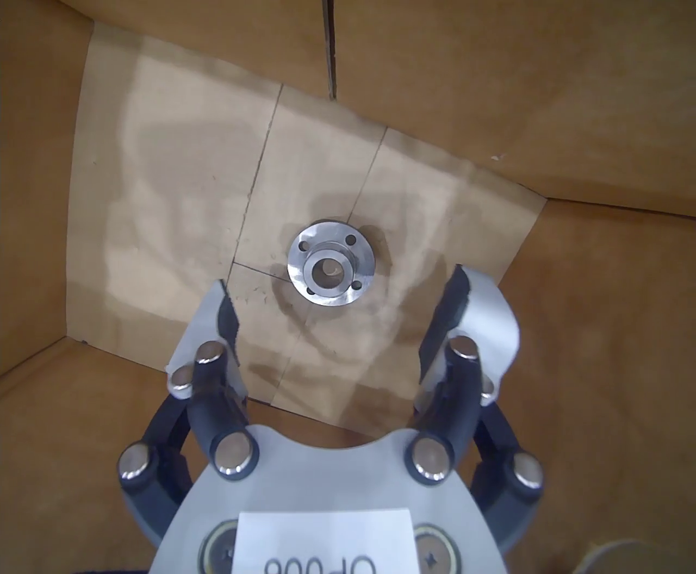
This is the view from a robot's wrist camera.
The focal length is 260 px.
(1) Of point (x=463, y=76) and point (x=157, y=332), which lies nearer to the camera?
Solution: point (x=463, y=76)
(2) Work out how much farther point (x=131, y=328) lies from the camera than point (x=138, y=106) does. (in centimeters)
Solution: 5.1
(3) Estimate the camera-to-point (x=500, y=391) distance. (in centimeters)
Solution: 14.8
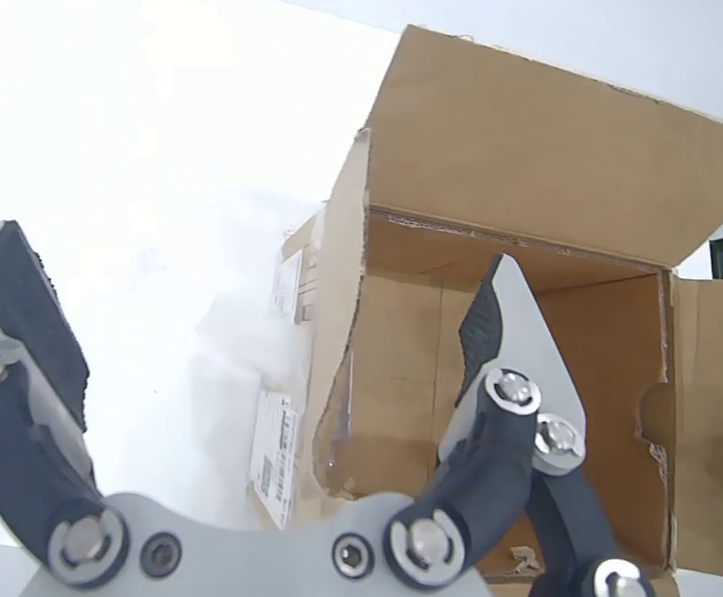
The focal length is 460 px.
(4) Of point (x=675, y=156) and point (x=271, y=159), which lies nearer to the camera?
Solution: point (x=675, y=156)
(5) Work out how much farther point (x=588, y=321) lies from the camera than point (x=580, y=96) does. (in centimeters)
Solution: 20.8
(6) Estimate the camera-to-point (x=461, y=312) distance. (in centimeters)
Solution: 52.9
